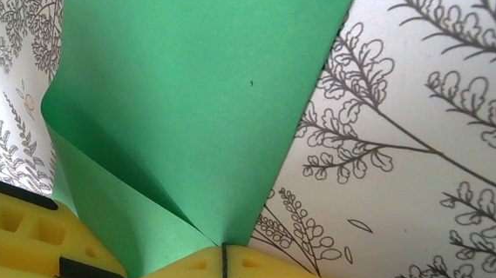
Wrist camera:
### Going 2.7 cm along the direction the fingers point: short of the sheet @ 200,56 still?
no

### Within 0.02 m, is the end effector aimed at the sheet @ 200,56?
no

